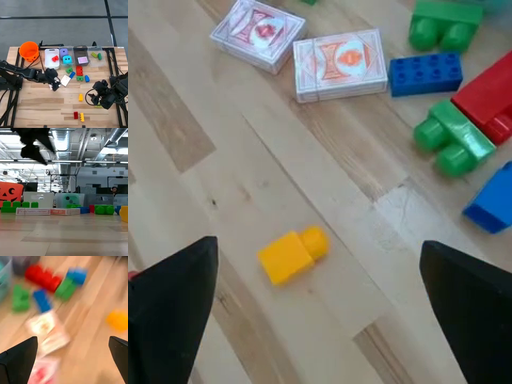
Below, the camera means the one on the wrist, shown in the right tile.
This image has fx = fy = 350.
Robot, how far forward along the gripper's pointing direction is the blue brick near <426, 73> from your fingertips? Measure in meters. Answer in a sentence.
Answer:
Counting only the direction the gripper points, the blue brick near <426, 73> is ahead of the jaw tips by 0.257 meters.
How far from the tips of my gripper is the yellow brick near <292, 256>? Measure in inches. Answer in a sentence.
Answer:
Right now, the yellow brick near <292, 256> is 7.1 inches from the gripper tips.
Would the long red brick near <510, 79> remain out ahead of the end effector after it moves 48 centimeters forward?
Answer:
no
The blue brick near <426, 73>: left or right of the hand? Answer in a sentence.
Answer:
To bring the tool in line with the blue brick near <426, 73>, nudge it right.
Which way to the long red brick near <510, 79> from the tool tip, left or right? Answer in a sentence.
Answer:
In the photo, the long red brick near <510, 79> is found to the right of the gripper.
